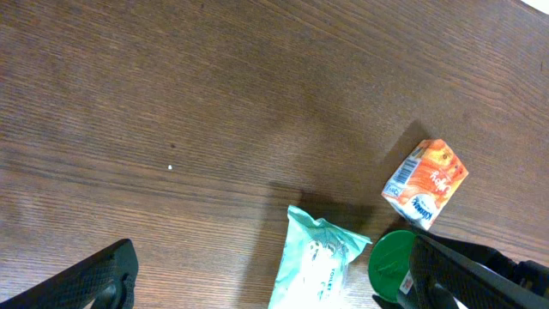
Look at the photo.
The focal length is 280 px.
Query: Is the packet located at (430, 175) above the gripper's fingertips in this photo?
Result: Yes.
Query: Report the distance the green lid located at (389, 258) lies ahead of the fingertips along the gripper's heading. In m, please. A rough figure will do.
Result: The green lid located at (389, 258): 0.12 m.
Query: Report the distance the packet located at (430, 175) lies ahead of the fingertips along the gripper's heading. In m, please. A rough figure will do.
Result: The packet located at (430, 175): 0.15 m.
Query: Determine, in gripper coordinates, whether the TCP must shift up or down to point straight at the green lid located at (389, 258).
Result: It's down.
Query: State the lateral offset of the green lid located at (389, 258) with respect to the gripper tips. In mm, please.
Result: Just about 107 mm right.
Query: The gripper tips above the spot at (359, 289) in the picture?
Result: Yes.
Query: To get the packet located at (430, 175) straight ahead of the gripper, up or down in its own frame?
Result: Shift down.
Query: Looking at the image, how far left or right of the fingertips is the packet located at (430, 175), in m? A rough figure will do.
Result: 0.15 m right, more or less.
